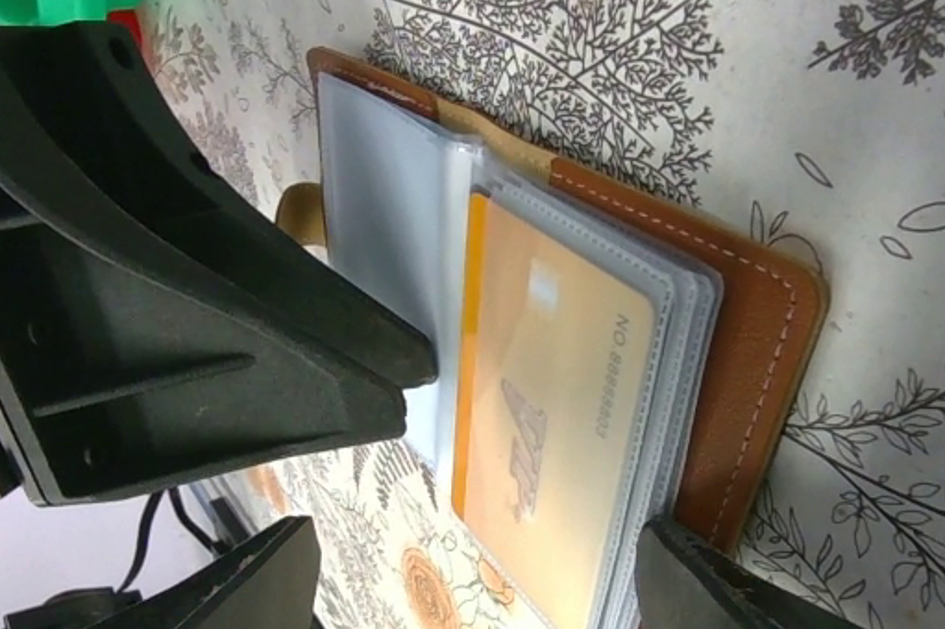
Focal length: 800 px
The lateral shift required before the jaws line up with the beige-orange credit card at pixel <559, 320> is 16mm to the right.
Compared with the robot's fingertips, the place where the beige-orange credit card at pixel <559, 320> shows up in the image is higher.
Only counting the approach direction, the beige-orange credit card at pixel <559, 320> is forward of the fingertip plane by 28mm.
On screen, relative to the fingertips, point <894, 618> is lower.
